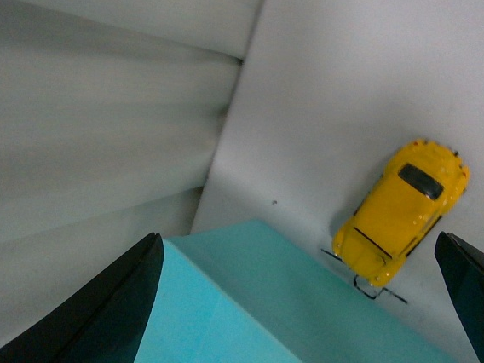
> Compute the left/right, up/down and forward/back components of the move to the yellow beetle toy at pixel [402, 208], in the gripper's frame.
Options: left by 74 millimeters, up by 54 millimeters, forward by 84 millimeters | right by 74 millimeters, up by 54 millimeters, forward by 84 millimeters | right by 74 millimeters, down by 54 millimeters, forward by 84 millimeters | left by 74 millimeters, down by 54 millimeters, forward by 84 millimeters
right by 74 millimeters, down by 54 millimeters, forward by 84 millimeters
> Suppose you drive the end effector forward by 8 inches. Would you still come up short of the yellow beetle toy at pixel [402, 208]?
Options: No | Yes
No
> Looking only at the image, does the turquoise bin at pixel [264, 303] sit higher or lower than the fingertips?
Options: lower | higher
lower
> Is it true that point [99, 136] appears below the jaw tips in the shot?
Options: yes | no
no
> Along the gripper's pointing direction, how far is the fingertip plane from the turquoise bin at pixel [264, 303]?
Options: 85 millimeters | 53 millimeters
53 millimeters
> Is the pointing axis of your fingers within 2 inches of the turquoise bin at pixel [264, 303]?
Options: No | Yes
No
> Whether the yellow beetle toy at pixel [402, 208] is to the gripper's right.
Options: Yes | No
Yes
